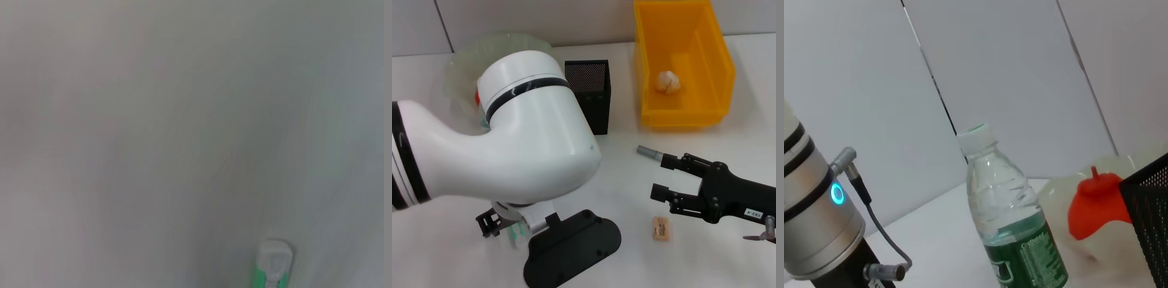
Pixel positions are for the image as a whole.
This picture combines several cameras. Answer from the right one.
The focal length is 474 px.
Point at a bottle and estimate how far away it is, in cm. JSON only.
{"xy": [1009, 221], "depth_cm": 39.6}
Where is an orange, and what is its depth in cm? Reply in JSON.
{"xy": [1095, 205], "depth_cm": 48.3}
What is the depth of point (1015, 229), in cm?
39.5
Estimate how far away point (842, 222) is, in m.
0.361
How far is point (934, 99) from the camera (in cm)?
99.9
